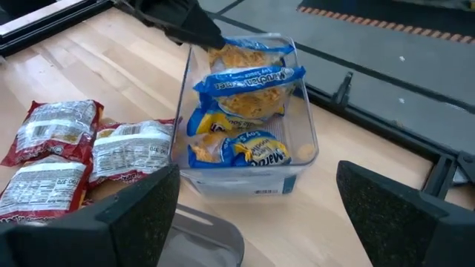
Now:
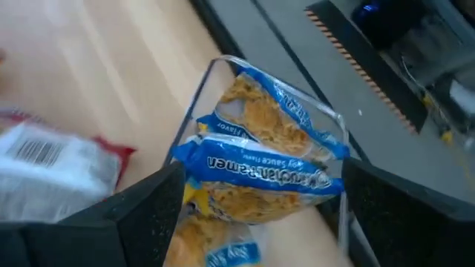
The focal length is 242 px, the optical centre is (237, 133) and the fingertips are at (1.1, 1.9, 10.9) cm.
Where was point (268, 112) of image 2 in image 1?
[234, 54]
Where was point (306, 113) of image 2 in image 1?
[259, 43]
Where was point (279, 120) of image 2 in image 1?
[242, 54]
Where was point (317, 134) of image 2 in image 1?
[269, 49]
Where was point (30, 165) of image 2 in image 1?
[129, 135]
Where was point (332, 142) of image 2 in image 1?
[279, 47]
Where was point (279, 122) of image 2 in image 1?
[243, 55]
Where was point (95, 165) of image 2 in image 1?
[159, 128]
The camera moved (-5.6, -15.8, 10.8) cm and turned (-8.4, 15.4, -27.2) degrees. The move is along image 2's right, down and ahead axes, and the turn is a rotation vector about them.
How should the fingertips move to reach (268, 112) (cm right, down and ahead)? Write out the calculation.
Match in image 1: (234, 54)
Lens distortion: small
Corrected for the turn = (234, 54) rotated by (8.4, -15.4, 27.2) degrees = (217, 4)
Parallax in y = 4 - 112 = -108 px
Pixels from centre = 4 - 133 = -129 px
Depth = (focal length * move down - pixels from centre * move ahead) / parallax = (242 * (-15.8) - (-129) * 10.8) / (-108) = (-3823.6 - (-1393.2)) / (-108) = -2430.4 / (-108) = 22.5 cm
Right of the camera = (x - centre x) * depth / focal length = (268 - 237) * 22.5 / 242 = 2.9 cm
Down from the camera = (y - centre y) * depth / focal length = (112 - 133) * 22.5 / 242 = -2.0 cm
From the fingertips = (right, down, depth) - fingertips = (2.9, -2.0, 22.5) - (1.1, 1.9, 10.9) = (1.8, -3.9, 11.6) cm
Would closing now pinch that exact spot? no
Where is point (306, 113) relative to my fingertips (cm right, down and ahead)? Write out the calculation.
Match in image 1: (259, 43)
Lens distortion: small
Corrected for the turn = (259, 43) rotated by (8.4, -15.4, 27.2) degrees = (245, 9)
Parallax in y = 9 - 113 = -104 px
Pixels from centre = 9 - 133 = -124 px
Depth = (focal length * move down - pixels from centre * move ahead) / parallax = (242 * (-15.8) - (-124) * 10.8) / (-104) = (-3823.6 - (-1339.2)) / (-104) = -2484.4 / (-104) = 23.9 cm
Right of the camera = (x - centre x) * depth / focal length = (306 - 237) * 23.9 / 242 = 6.8 cm
Down from the camera = (y - centre y) * depth / focal length = (113 - 133) * 23.9 / 242 = -2.0 cm
From the fingertips = (right, down, depth) - fingertips = (6.8, -2.0, 23.9) - (1.1, 1.9, 10.9) = (5.7, -3.9, 13.0) cm
Would closing now pinch that exact spot? no
